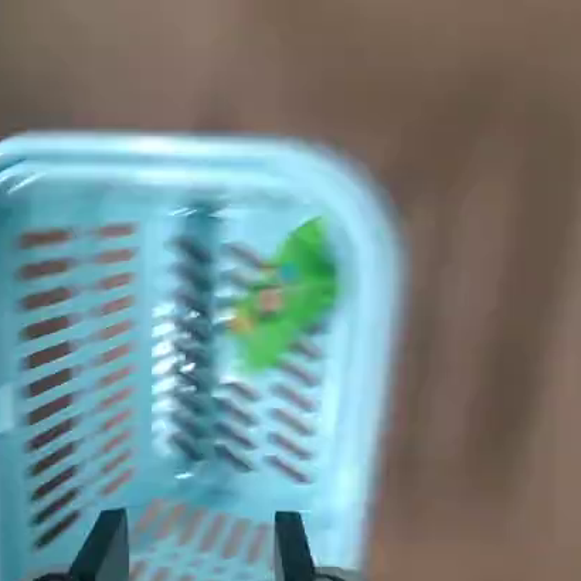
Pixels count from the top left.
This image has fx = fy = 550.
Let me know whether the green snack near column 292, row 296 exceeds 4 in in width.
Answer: No
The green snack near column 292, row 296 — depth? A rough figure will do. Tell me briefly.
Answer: Measured from the camera, the green snack near column 292, row 296 is 0.39 m away.
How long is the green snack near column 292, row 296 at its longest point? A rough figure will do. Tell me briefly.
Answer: A ruler laid along the green snack near column 292, row 296 would read about 0.11 m.
